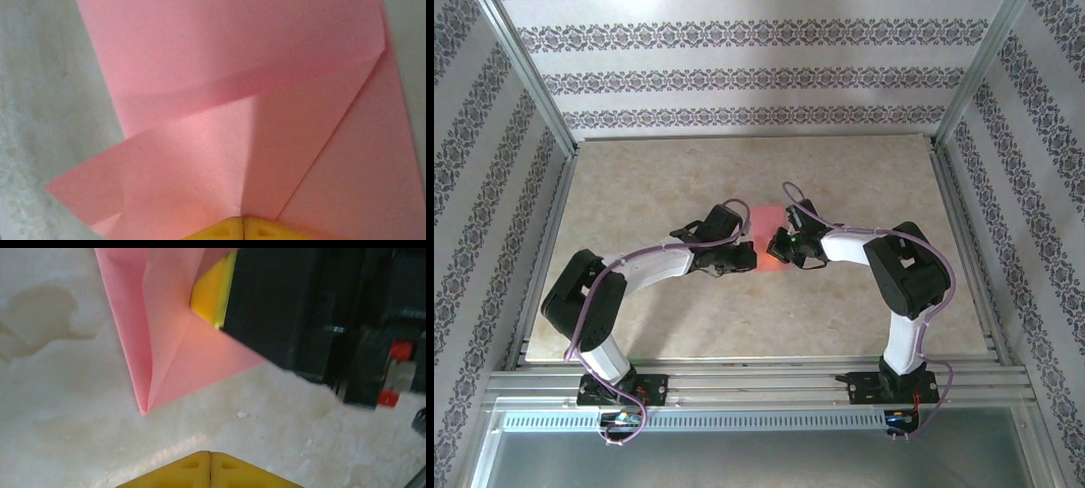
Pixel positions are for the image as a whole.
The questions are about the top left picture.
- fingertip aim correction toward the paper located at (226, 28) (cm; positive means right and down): (-0.5, -6.0)
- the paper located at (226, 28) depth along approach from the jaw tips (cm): 1.5
